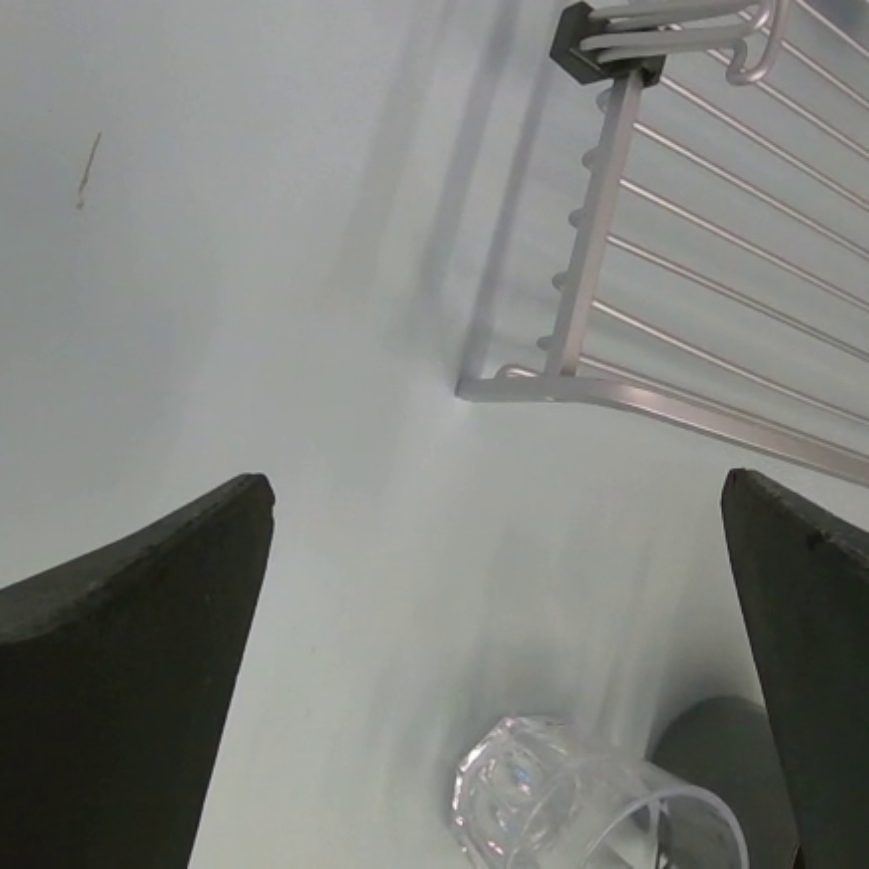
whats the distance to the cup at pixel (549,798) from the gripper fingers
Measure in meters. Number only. 0.188
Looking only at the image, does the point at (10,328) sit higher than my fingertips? yes
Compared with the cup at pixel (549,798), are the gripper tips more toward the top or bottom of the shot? top
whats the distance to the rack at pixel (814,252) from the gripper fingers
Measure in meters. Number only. 0.326
